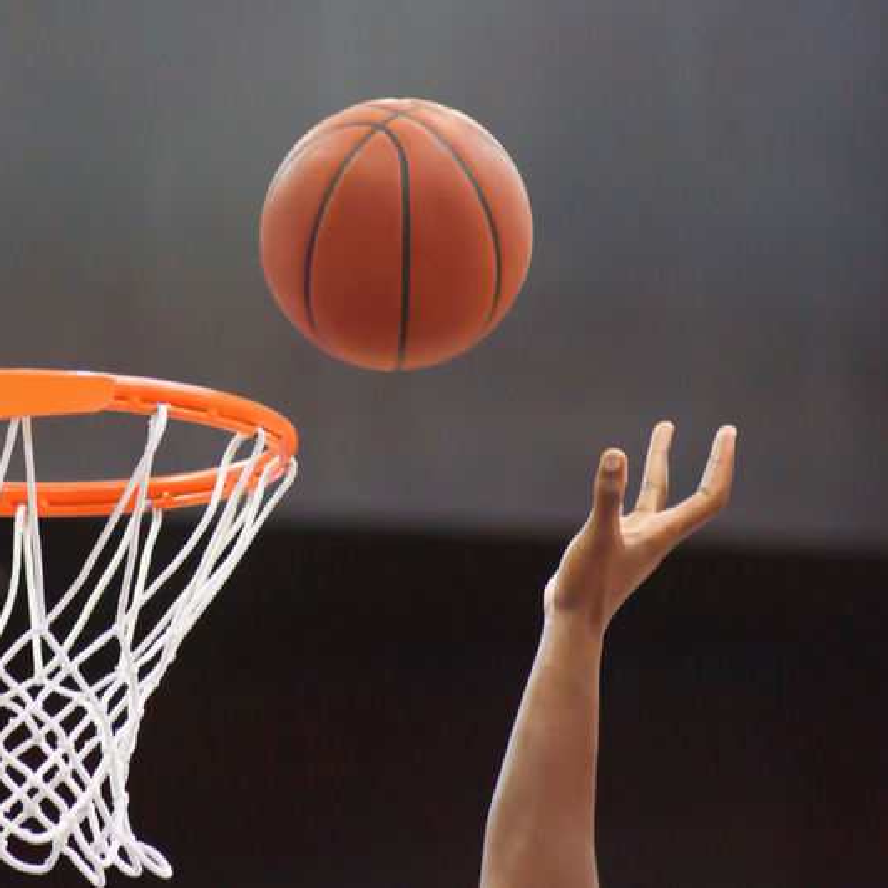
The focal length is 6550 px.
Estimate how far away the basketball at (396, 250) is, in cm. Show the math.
Edges: (260, 233), (533, 233)
True size ≈ 23.2 cm
Apparent size = 533 - 260 = 273 px
Depth = focal length * true size / apparent size = 6550 * 23.2 / 273 = 556.6 cm
